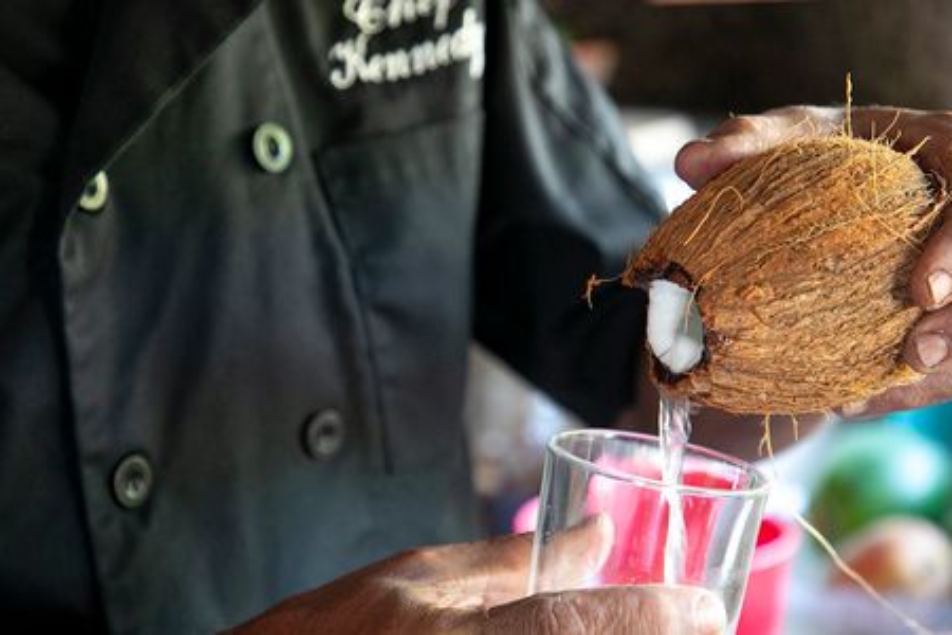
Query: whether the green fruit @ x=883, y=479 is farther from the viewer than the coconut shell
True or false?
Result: true
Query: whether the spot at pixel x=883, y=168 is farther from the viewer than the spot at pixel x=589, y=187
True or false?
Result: false
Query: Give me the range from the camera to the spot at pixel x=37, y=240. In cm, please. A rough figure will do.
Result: around 94 centimeters
